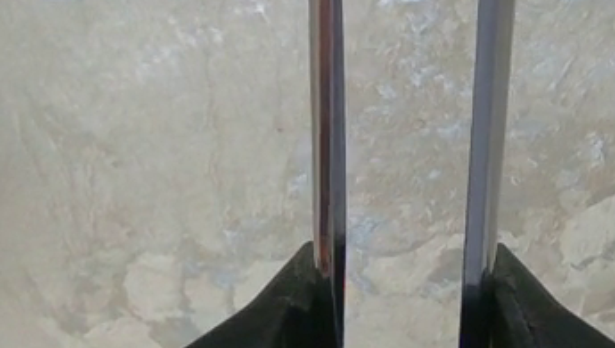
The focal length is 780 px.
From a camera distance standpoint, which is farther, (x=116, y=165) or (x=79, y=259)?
(x=79, y=259)

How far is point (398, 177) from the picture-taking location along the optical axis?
0.841ft

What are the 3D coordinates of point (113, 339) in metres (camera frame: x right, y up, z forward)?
(-0.082, -0.071, 0.347)

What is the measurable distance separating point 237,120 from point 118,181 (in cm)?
5.6

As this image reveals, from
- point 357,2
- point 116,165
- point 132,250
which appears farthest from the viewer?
point 132,250

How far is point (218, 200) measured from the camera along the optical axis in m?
0.280

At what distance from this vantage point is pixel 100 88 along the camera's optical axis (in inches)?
10.14

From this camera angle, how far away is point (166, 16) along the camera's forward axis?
0.235 metres

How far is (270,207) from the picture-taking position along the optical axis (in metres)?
0.277

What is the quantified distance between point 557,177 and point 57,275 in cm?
20.1

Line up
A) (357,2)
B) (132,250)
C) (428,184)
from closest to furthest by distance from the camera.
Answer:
(357,2) < (428,184) < (132,250)

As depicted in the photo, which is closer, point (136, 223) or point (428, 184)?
point (428, 184)

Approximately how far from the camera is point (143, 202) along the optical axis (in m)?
0.288

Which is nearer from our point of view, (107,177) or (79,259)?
(107,177)

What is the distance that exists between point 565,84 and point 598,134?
0.070ft

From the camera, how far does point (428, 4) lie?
214 millimetres

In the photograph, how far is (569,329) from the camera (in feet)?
0.308

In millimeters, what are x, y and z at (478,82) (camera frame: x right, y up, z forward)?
(50, 26, 219)

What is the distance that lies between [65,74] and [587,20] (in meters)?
0.161

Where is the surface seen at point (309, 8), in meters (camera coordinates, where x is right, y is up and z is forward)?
(0.001, 0.047, 0.221)

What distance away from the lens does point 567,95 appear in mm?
223

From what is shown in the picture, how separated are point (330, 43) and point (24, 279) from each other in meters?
0.179

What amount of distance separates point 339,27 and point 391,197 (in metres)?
0.066
